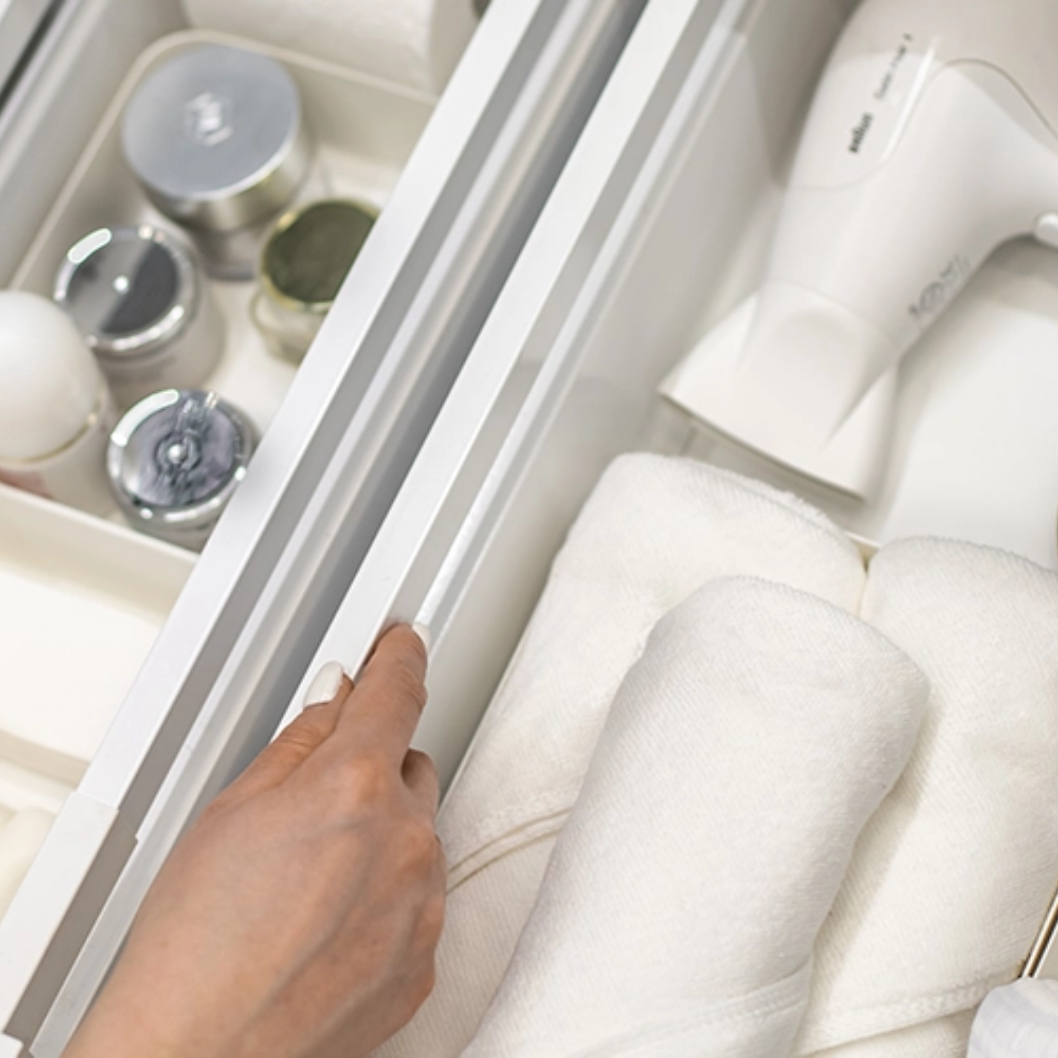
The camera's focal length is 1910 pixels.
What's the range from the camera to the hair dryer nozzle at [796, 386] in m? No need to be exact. Around 0.62 m.
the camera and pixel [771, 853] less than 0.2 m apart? Nope.
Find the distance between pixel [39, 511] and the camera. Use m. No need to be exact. Its depth is about 0.62 m.
